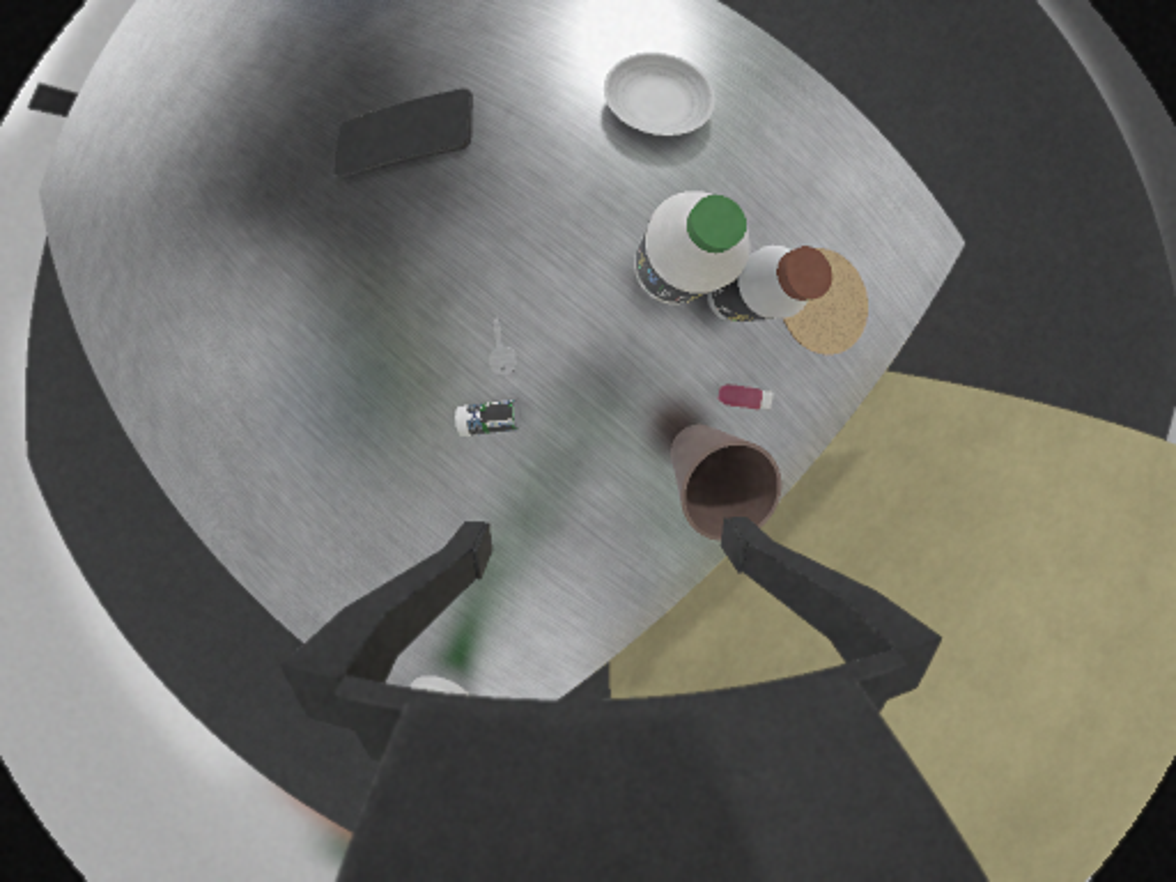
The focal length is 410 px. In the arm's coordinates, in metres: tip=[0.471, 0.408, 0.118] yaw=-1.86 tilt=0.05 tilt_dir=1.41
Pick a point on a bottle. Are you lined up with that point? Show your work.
Bottle: at (685, 253)
Going straight down, the gripper lands at: (603, 424)
Offset right in the picture ≈ 0.044 m
Offset up in the picture ≈ 0.122 m
Picture right, in the arm's axes = (cos(yaw), sin(yaw)) = (cos(-1.86), sin(-1.86)) = (-0.285, -0.958)
Picture up, in the arm's axes = (-sin(yaw), cos(yaw)) = (0.958, -0.285)
Move = offset right × picture right + offset up × picture up = 0.044 × (-0.285, -0.958) + 0.122 × (0.958, -0.285) = (0.104, -0.077) m
Goal = tip + move = (0.471, 0.408) + (0.104, -0.077) = (0.575, 0.331) m
Length of the move = √(0.104² + (-0.077)²) = 0.129 m
Lined up (within 0.02 m)? 0.129 ≥ 0.02, so no
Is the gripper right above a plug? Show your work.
Plug: at (745, 396)
Going straight down, the gripper lands at: (603, 424)
Offset right in the picture ≈ 0.121 m
Offset up in the picture ≈ 0.028 m
Picture right, in the arm's axes = (cos(yaw), sin(yaw)) = (cos(-1.86), sin(-1.86)) = (-0.285, -0.958)
Picture up, in the arm's axes = (-sin(yaw), cos(yaw)) = (0.958, -0.285)
Move = offset right × picture right + offset up × picture up = 0.121 × (-0.285, -0.958) + 0.028 × (0.958, -0.285) = (-0.008, -0.124) m
Goal = tip + move = (0.471, 0.408) + (-0.008, -0.124) = (0.463, 0.284) m
Length of the move = √((-0.008)² + (-0.124)²) = 0.124 m
Lined up (within 0.02 m)? 0.124 ≥ 0.02, so no
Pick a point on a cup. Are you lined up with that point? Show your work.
Cup: at (722, 478)
Going straight down, the gripper lands at: (603, 424)
Offset right in the picture ≈ 0.101 m
Offset up in the picture ≈ -0.041 m
Picture right, in the arm's axes = (cos(yaw), sin(yaw)) = (cos(-1.86), sin(-1.86)) = (-0.285, -0.958)
Picture up, in the arm's axes = (-sin(yaw), cos(yaw)) = (0.958, -0.285)
Move = offset right × picture right + offset up × picture up = 0.101 × (-0.285, -0.958) + (-0.041) × (0.958, -0.285) = (-0.068, -0.085) m
Goal = tip + move = (0.471, 0.408) + (-0.068, -0.085) = (0.403, 0.323) m
Length of the move = √((-0.068)² + (-0.085)²) = 0.109 m
Lined up (within 0.02 m)? 0.109 ≥ 0.02, so no
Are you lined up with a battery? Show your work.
Battery: at (488, 419)
Going straight down, the gripper lands at: (603, 424)
Offset right in the picture ≈ -0.094 m
Offset up in the picture ≈ 0.010 m
Picture right, in the arm's axes = (cos(yaw), sin(yaw)) = (cos(-1.86), sin(-1.86)) = (-0.285, -0.958)
Picture up, in the arm's axes = (-sin(yaw), cos(yaw)) = (0.958, -0.285)
Move = offset right × picture right + offset up × picture up = -0.094 × (-0.285, -0.958) + 0.010 × (0.958, -0.285) = (0.036, 0.087) m
Goal = tip + move = (0.471, 0.408) + (0.036, 0.087) = (0.507, 0.495) m
Length of the move = √(0.036² + 0.087²) = 0.094 m
Lined up (within 0.02 m)? 0.094 ≥ 0.02, so no
